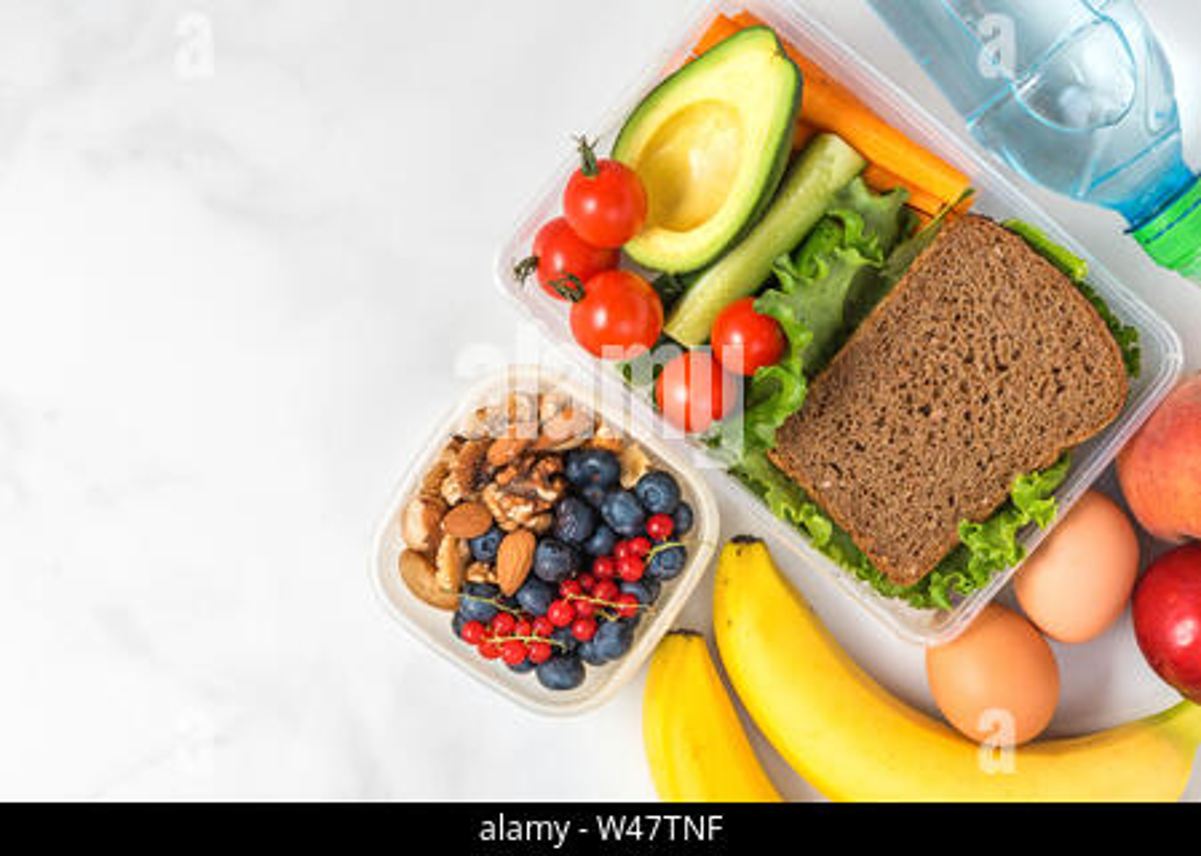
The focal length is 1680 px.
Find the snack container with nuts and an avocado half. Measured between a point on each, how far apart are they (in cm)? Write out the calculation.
Snack container with nuts: pixel (520, 506), depth ≈ 58.1 cm
Avocado half: pixel (710, 148), depth ≈ 54.4 cm
Difference across the image ≈ 13.4 cm
Depth difference = 58.1 − 54.4 = 3.7 cm
Total distance = √(difference across the image² + depth difference²) = √(13.4² + 3.7²) = 13.9 cm
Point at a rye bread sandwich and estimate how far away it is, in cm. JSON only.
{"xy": [926, 394], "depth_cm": 56.6}
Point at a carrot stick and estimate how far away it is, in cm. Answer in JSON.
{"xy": [857, 121], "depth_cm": 55.9}
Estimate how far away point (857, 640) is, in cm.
61.4
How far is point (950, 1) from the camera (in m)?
0.56
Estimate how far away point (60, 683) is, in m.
0.64
